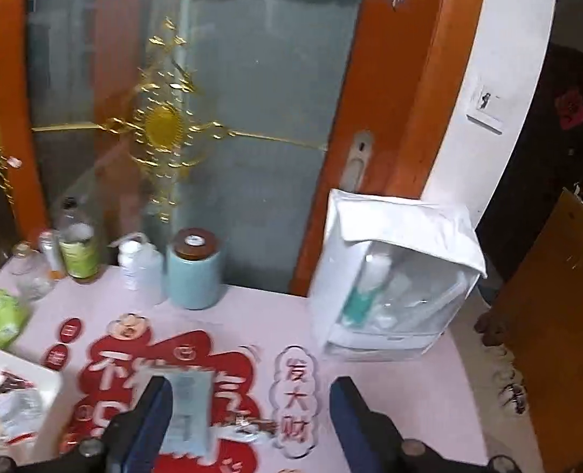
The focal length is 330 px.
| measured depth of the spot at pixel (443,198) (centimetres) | 61 |
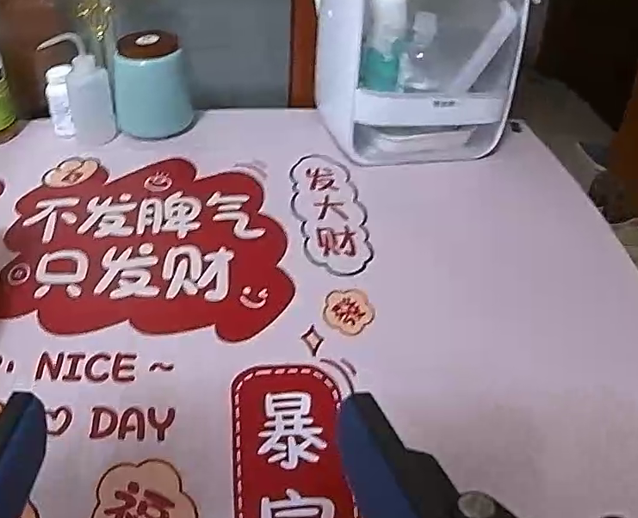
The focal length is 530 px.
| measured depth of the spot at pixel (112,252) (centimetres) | 53 |
